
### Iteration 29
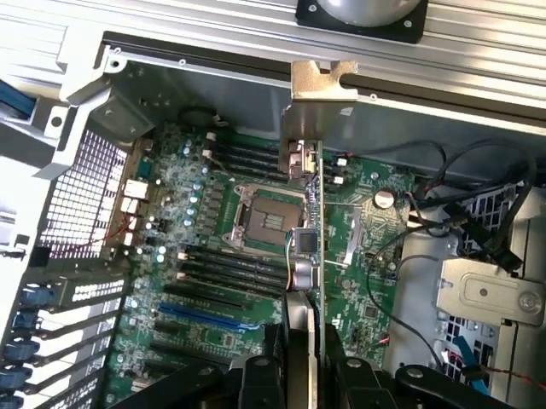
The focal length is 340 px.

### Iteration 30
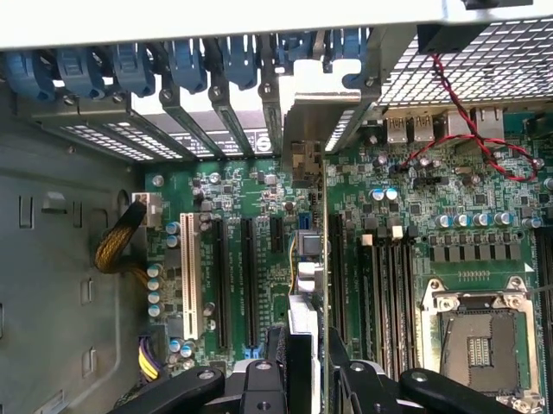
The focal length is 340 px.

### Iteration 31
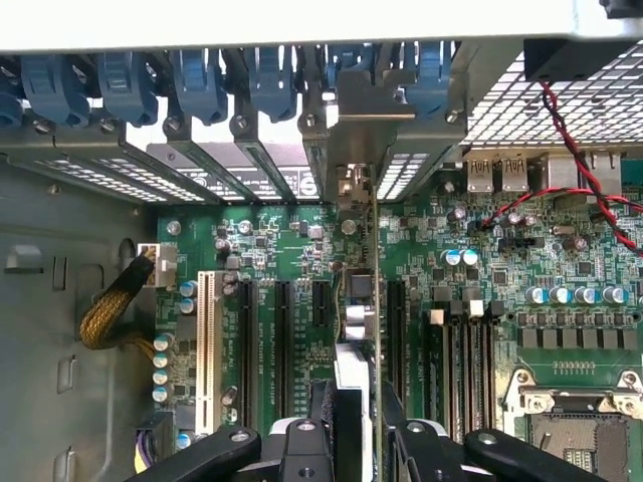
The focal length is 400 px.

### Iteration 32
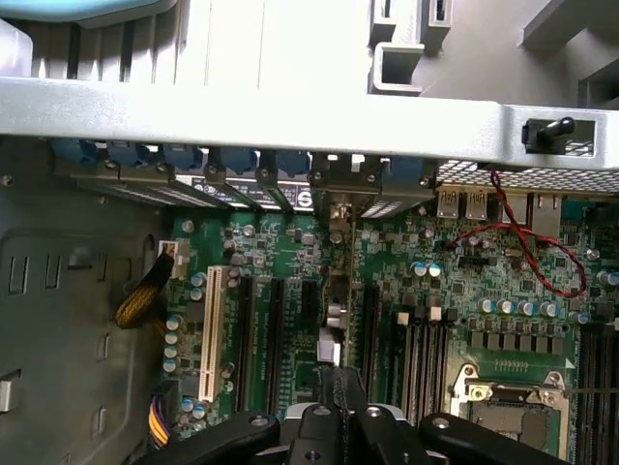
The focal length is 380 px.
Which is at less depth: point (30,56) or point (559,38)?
Point (30,56) is closest.
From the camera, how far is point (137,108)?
Maybe 10.6 cm.
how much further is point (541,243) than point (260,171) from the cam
Looks like 10.2 cm.
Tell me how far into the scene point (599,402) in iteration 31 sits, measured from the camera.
Depth: 20.8 cm.
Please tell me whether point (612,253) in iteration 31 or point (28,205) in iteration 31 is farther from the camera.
Point (612,253) in iteration 31 lies farther out.
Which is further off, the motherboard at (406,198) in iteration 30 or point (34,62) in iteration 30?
Farther: the motherboard at (406,198) in iteration 30
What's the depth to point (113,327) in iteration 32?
20.7 cm or so.
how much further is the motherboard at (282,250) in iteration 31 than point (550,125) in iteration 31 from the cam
The motherboard at (282,250) in iteration 31 is 6.3 cm farther back.
